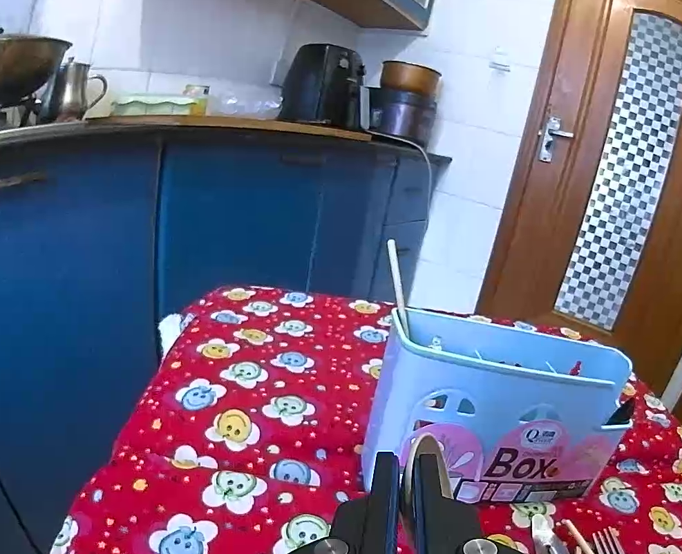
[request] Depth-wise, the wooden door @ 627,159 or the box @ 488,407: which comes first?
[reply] the box
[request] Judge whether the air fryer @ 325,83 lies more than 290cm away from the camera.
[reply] no
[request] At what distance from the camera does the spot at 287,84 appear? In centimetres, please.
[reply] 127.3cm
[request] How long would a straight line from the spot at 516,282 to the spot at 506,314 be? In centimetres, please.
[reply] 14.1cm
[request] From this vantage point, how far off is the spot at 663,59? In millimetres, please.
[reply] 1095mm
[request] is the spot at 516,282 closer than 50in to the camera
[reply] no
